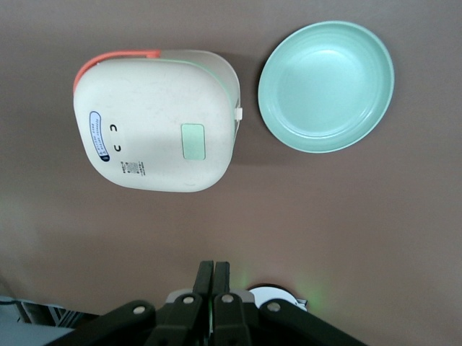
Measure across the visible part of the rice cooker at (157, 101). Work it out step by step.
True span: about 16.8 cm
Edge pixels: (157, 50), (157, 190)
Apparent span = 190 - 50 = 140 px
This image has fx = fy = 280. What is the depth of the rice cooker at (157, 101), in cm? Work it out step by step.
Depth = focal length * true span / apparent span = 280 * 16.8 / 140 = 33.6 cm
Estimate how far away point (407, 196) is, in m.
0.516
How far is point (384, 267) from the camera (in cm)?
60.9
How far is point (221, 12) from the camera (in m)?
0.409
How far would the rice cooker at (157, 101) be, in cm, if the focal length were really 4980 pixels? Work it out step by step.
Depth = focal length * true span / apparent span = 4980 * 16.8 / 140 = 597.6 cm
